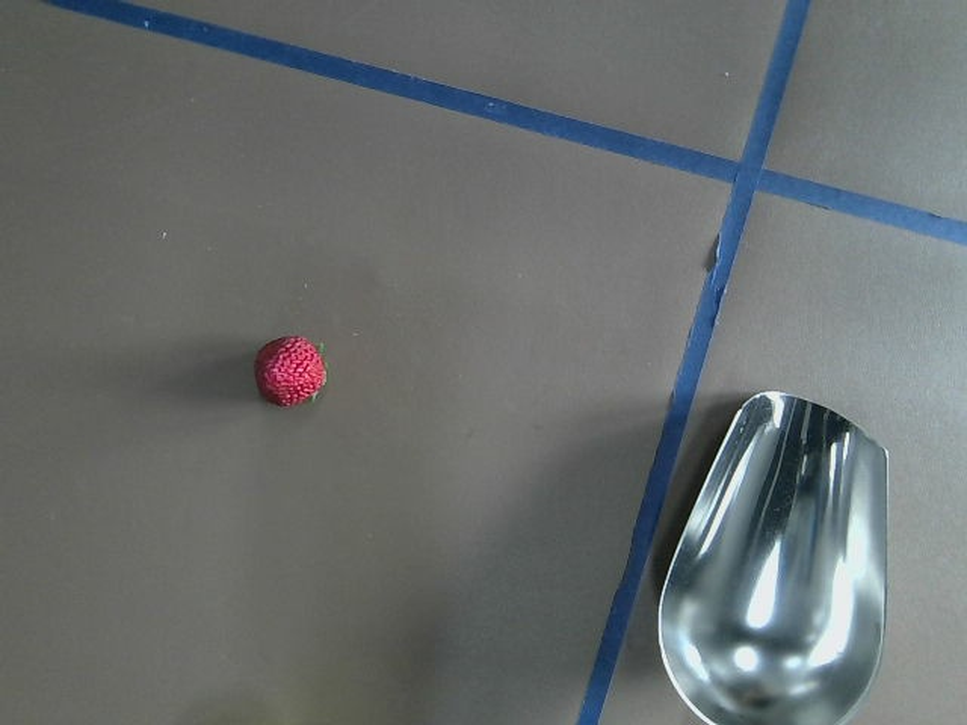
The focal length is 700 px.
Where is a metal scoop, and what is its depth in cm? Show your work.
Location: (774, 595)
Edge pixels: (674, 557), (884, 561)
Apparent size = √((884 − 674)² + (561 − 557)²) = 210 px
Actual size ≈ 9.4 cm
Distance from the camera = focal length × actual size / apparent size = 700 × 9.4 / 210 = 31.3 cm
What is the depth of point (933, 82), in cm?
31.3
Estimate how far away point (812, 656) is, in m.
0.310
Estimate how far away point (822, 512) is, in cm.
31.3
